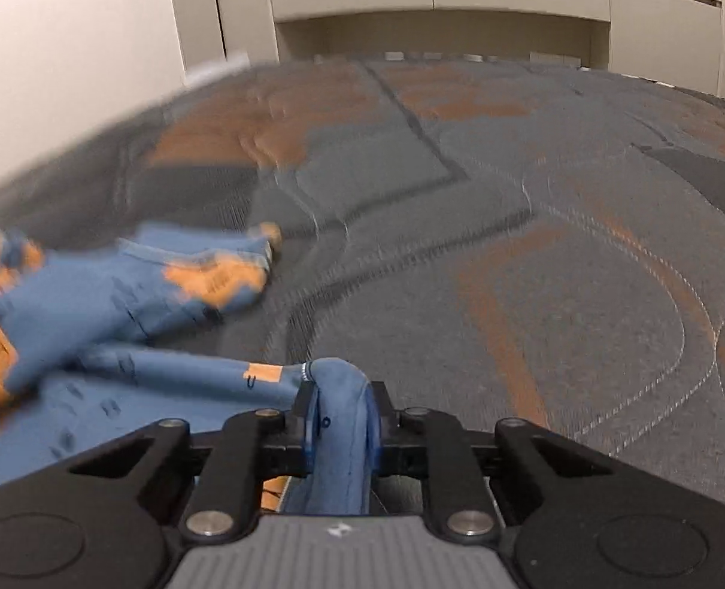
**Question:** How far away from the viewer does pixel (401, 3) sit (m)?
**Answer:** 1.369 m

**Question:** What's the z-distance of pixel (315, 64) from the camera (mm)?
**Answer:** 1021 mm

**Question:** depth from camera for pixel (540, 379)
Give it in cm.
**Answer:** 18.9 cm

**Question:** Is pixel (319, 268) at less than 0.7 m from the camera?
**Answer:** yes

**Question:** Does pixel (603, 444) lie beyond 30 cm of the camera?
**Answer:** no

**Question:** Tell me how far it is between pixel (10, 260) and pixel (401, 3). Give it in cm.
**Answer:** 156.2 cm

